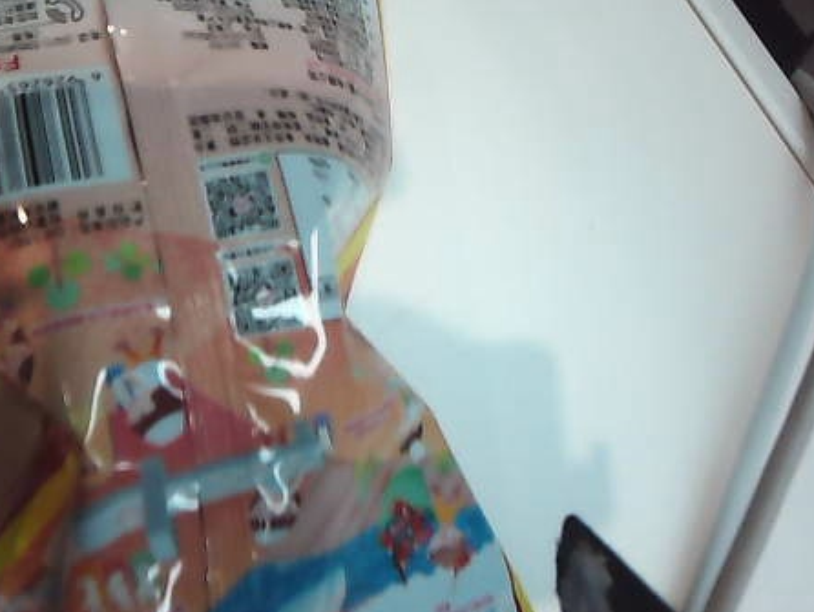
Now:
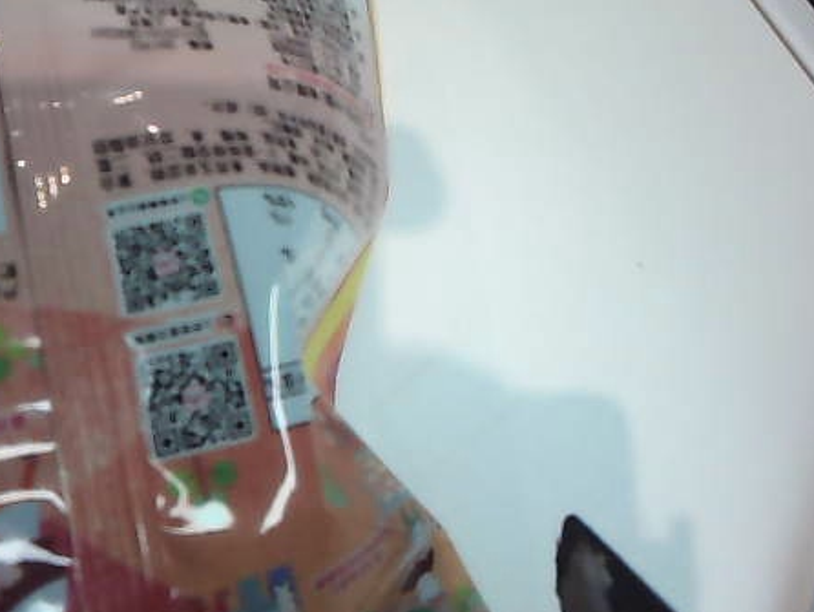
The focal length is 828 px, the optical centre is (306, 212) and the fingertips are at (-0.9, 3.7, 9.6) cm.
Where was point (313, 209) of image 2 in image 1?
[342, 169]
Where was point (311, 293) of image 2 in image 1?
[335, 234]
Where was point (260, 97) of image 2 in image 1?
[303, 86]
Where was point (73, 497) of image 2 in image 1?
[187, 359]
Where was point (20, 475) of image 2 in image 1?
[152, 343]
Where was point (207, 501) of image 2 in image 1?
[273, 366]
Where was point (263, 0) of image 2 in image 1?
[302, 9]
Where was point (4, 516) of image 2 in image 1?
[143, 368]
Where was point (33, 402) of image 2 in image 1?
[158, 295]
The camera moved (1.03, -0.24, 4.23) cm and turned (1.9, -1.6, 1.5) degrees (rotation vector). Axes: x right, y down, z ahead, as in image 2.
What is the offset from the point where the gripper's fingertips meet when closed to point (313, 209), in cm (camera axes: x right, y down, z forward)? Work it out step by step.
Same point in image 1: (342, 169)
Lens distortion: small
Without the rotation = (342, 169) rotated by (-1.9, 1.6, -1.5) degrees = (364, 195)
Shift in x = 364 - 313 = 51 px
Pixels from centre = 364 - 306 = 58 px
Depth = (focal length · move right - pixels from centre · move ahead) / shift = (828 · 1.03 - 58 · 4.23) / 51 = (852.84 - 245.34) / 51 = 607.5 / 51 = 11.9 cm
Right of the camera = (x - centre x) · depth / focal length = (313 - 306) · 11.9 / 828 = 0.1 cm
Down from the camera = (y - centre y) · depth / focal length = (209 - 212) · 11.9 / 828 = 0.0 cm
Offset = (right, down, depth) - fingertips = (0.1, 0.0, 11.9) - (-0.9, 3.7, 9.6) = (1.0, -3.7, 2.3) cm
Would closing now pinch that exact spot? no
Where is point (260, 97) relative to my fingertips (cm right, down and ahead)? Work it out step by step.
Same point in image 1: (303, 86)
Lens distortion: small
Without the rotation = (303, 86) rotated by (-1.9, 1.6, -1.5) degrees = (323, 114)
Shift in x = 323 - 260 = 63 px
Pixels from centre = 323 - 306 = 17 px
Depth = (focal length · move right - pixels from centre · move ahead) / shift = (828 · 1.03 - 17 · 4.23) / 63 = (852.84 - 71.91) / 63 = 780.93 / 63 = 12.4 cm
Right of the camera = (x - centre x) · depth / focal length = (260 - 306) · 12.4 / 828 = -0.7 cm
Down from the camera = (y - centre y) · depth / focal length = (97 - 212) · 12.4 / 828 = -1.7 cm
Offset = (right, down, depth) - fingertips = (-0.7, -1.7, 12.4) - (-0.9, 3.7, 9.6) = (0.2, -5.4, 2.8) cm
Would closing now pinch that exact spot? no
